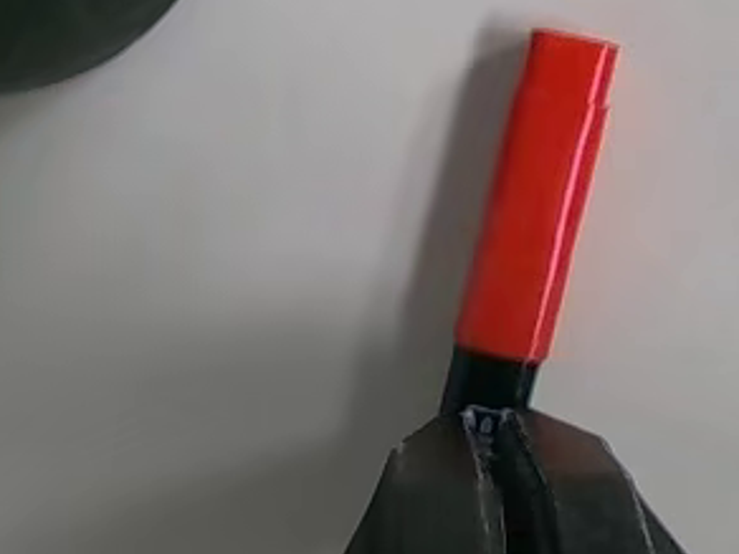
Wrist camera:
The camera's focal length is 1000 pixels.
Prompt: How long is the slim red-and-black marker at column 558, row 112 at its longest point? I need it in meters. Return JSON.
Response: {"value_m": 0.037}

